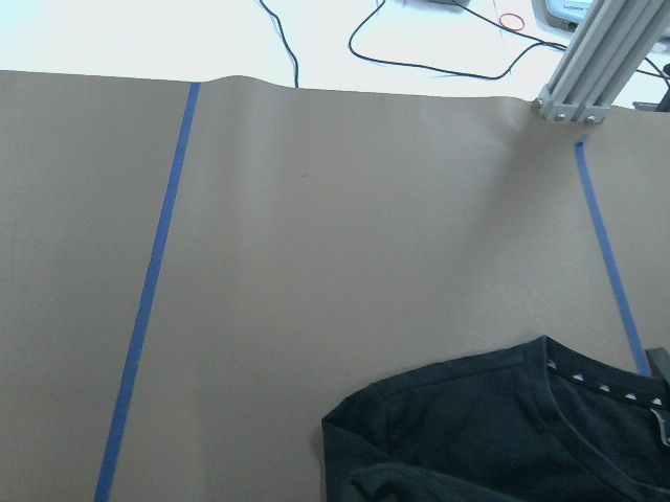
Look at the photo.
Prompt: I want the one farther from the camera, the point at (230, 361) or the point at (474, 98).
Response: The point at (474, 98)

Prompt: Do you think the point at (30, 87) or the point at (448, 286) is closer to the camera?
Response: The point at (448, 286)

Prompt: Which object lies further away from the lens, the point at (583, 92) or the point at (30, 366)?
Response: The point at (583, 92)

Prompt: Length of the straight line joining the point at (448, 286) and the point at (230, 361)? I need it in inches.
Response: 7.5 in

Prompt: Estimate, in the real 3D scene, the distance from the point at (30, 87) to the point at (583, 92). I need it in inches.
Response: 22.0 in

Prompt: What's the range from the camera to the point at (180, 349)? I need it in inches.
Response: 14.7 in

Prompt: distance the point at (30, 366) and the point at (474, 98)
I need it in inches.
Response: 19.0 in

